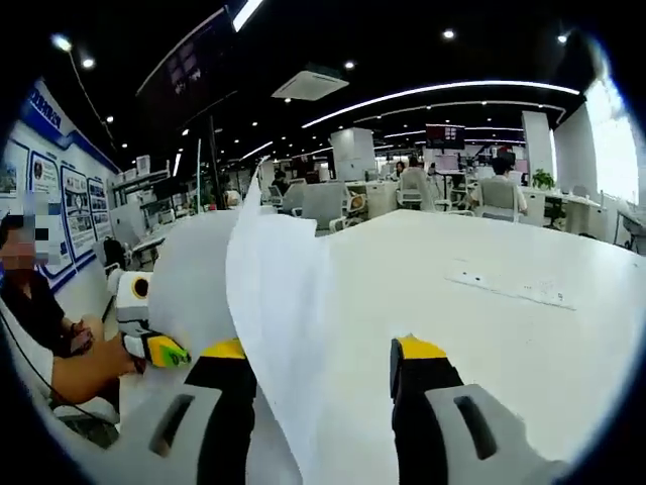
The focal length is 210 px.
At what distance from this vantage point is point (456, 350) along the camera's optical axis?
0.197 m

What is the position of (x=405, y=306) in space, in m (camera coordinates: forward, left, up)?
(0.306, -0.128, -0.096)

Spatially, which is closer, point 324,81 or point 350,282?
point 350,282

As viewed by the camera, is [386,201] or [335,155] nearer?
[386,201]

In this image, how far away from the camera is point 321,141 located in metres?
5.116

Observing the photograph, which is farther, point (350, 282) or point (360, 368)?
point (350, 282)

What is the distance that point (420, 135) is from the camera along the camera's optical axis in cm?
481.5

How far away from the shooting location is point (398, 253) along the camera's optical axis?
20.06 inches

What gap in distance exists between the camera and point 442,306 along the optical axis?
11.19 inches

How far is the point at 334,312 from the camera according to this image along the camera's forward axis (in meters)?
0.321

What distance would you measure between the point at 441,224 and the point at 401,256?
0.340 metres

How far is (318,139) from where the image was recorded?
16.684ft

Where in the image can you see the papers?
(278, 303)

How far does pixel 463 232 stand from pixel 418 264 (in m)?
0.302

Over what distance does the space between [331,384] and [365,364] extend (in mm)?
47

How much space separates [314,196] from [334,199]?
226 mm

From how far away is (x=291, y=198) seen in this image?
292.1 cm

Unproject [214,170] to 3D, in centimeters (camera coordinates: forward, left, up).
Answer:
(67.0, 39.9, 27.4)
